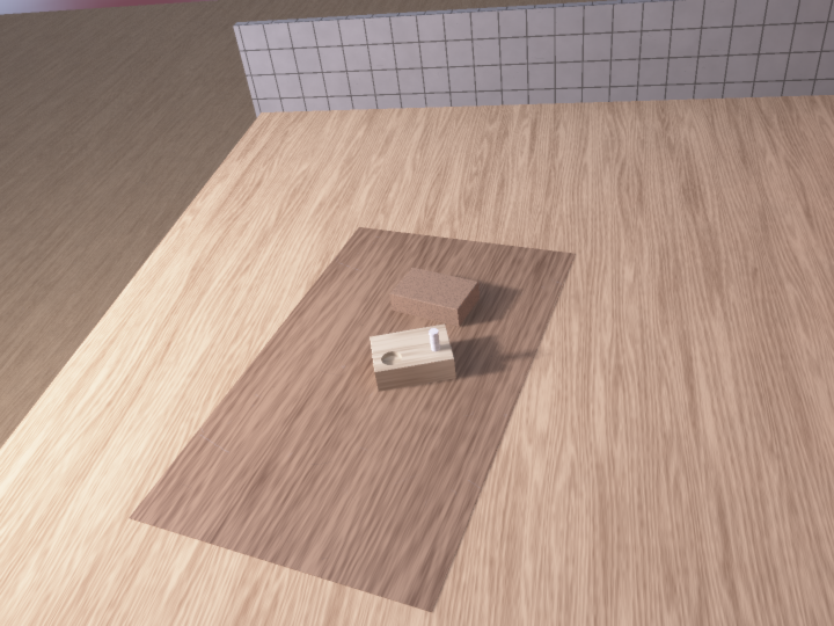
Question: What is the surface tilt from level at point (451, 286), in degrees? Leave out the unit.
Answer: 0

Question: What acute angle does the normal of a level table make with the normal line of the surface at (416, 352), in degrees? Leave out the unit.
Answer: 0

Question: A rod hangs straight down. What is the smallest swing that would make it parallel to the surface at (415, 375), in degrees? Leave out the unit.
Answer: 0

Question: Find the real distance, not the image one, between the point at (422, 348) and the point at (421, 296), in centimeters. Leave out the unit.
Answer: 10

